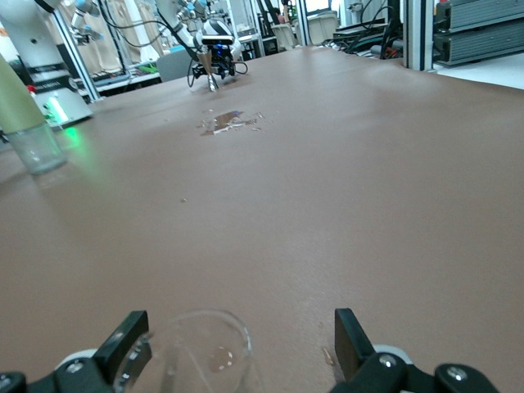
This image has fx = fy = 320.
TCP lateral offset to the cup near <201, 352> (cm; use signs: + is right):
-2.6
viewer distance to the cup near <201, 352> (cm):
18.6
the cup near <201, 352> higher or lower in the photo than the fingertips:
lower
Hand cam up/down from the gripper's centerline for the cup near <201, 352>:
down
